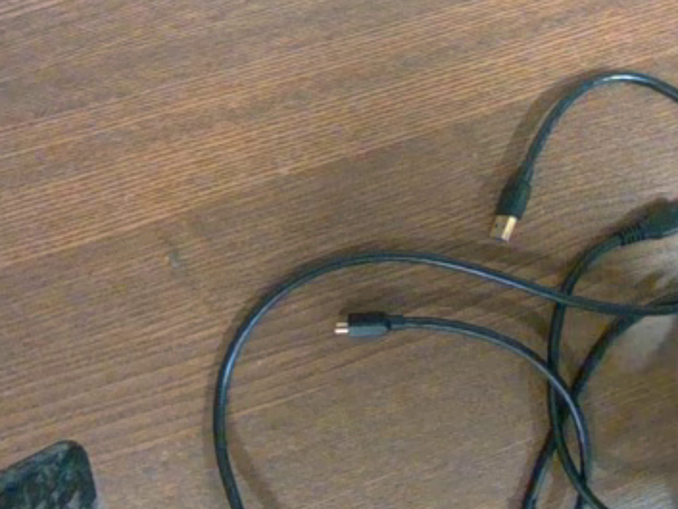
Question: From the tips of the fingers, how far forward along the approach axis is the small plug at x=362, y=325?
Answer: 19.5 centimeters.

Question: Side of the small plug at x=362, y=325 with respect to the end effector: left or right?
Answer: Left.

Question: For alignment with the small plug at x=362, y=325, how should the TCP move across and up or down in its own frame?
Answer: 2.1 centimeters left / 9.3 centimeters down.

